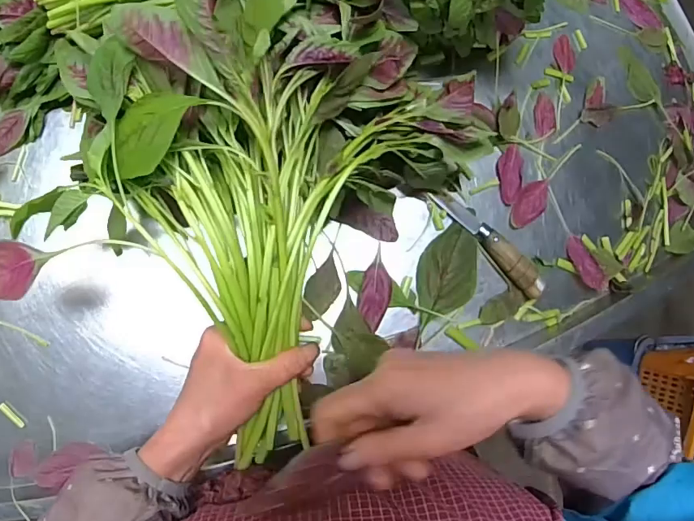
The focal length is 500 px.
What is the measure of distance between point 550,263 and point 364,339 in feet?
0.730

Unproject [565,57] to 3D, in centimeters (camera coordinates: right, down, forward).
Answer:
(28.5, -23.4, 53.7)

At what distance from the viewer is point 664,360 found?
106.5 cm

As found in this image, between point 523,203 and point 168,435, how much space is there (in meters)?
0.407

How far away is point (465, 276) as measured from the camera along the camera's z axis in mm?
481

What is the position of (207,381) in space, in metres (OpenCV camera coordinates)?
(-0.090, 0.081, 0.315)

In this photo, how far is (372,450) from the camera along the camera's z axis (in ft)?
0.828

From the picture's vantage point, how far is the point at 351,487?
0.263 metres

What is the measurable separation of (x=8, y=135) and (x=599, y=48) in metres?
0.713

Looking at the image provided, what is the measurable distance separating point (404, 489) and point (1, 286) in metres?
0.300

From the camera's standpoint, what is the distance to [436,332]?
48.7cm

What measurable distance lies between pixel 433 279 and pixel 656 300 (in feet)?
0.918

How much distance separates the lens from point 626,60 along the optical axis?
558 millimetres

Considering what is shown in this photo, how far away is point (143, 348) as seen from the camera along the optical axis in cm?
43.4

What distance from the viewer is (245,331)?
12.91 inches

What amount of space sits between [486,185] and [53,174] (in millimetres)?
443

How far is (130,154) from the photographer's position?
0.296 m

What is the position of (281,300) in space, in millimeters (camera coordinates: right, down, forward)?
(-44, 27, 335)
